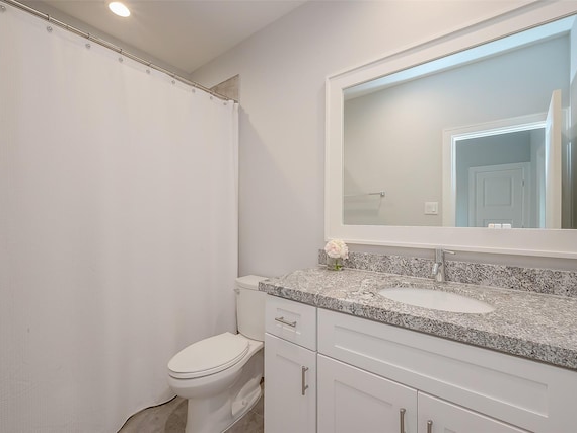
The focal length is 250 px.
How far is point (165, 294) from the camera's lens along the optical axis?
161cm

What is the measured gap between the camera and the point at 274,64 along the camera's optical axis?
5.85ft

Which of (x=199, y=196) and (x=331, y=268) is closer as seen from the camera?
(x=331, y=268)

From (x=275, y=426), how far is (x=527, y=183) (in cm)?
147

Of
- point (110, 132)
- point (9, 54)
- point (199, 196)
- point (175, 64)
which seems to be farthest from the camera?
point (175, 64)

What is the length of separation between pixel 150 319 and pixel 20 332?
1.78ft

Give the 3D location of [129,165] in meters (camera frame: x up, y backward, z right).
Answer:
(0.29, -1.46, -0.90)

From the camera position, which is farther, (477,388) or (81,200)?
(81,200)

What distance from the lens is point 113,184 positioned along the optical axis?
1.40 m

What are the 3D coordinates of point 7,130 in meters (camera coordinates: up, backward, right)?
(0.36, -1.10, -1.17)

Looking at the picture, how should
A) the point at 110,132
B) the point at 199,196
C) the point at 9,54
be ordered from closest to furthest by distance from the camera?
the point at 9,54 < the point at 110,132 < the point at 199,196

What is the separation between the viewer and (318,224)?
156 centimetres

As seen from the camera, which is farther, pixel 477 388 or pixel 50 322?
pixel 50 322

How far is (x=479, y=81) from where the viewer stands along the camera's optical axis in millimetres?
1072

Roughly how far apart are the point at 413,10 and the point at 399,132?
0.57 metres

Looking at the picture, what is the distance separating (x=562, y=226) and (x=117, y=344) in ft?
6.96

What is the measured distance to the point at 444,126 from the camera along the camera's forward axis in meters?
1.17

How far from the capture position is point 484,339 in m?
0.63

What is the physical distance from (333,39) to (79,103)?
141 cm

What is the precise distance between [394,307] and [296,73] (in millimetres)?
1540

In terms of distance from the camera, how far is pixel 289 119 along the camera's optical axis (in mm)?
1700

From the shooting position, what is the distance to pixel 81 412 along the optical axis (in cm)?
127

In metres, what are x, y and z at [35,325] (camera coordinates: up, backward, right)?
(-0.48, -1.16, -1.11)
